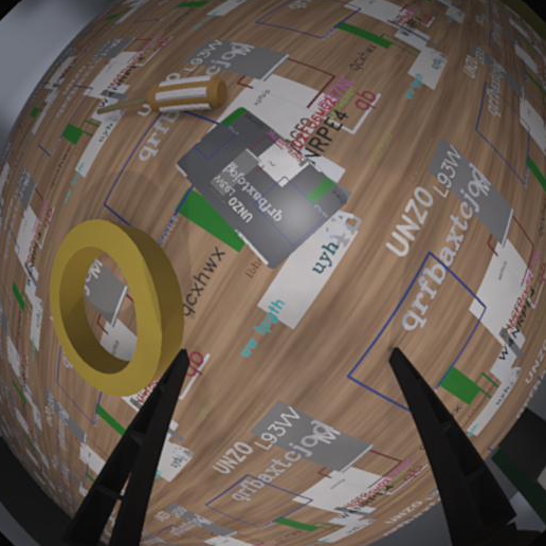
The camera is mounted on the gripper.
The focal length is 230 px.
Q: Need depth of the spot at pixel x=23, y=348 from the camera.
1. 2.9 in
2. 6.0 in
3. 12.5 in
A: 2
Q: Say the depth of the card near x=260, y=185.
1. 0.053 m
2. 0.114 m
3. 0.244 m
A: 2
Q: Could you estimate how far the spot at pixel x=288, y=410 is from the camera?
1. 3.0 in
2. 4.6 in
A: 2
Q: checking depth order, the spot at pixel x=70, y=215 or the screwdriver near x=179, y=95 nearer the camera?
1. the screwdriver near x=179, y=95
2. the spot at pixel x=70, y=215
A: 1
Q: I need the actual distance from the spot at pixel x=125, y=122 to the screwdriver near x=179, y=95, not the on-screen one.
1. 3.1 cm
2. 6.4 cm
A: 2
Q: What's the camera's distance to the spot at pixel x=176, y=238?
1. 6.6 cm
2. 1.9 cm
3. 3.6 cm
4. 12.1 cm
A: 4
